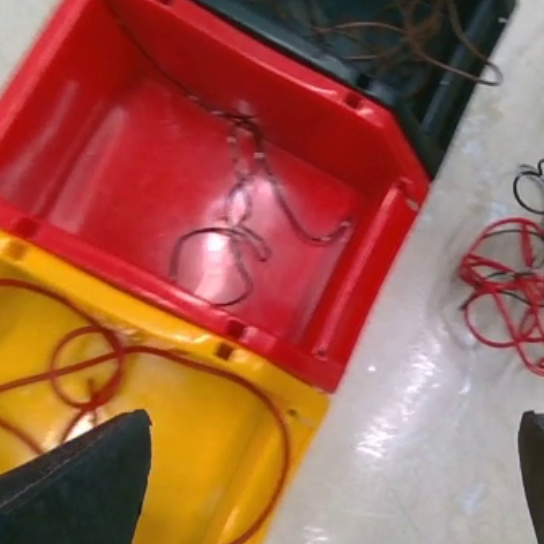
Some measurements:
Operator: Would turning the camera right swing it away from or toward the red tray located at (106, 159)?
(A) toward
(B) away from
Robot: B
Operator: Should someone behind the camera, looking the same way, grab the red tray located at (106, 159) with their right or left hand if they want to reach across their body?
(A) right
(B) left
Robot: A
